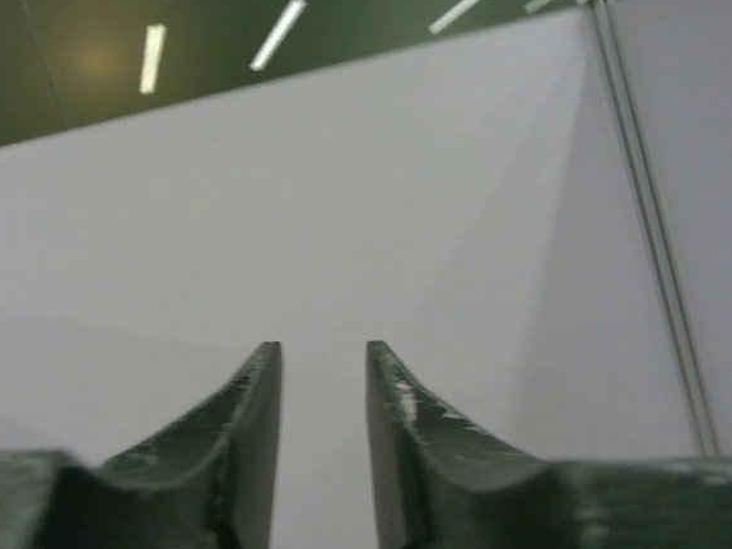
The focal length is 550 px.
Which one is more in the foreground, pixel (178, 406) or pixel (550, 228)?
Pixel (178, 406)

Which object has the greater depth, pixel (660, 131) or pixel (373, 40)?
Pixel (373, 40)

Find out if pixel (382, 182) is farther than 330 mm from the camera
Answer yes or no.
Yes

